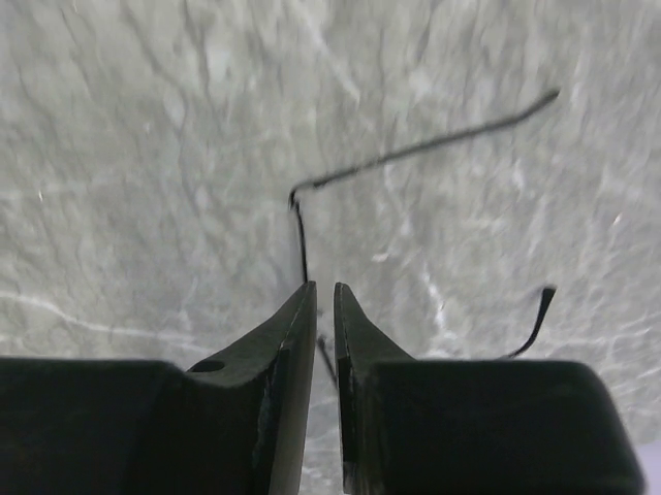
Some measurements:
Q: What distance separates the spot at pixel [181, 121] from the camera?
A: Roughly 164 mm.
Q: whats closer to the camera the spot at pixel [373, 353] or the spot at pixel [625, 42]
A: The spot at pixel [373, 353].
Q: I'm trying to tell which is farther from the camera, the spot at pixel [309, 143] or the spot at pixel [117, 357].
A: The spot at pixel [117, 357].
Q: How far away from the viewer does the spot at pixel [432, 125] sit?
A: Roughly 190 mm.
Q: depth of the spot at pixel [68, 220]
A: Roughly 171 mm.
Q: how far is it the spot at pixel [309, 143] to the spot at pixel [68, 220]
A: Roughly 108 mm.
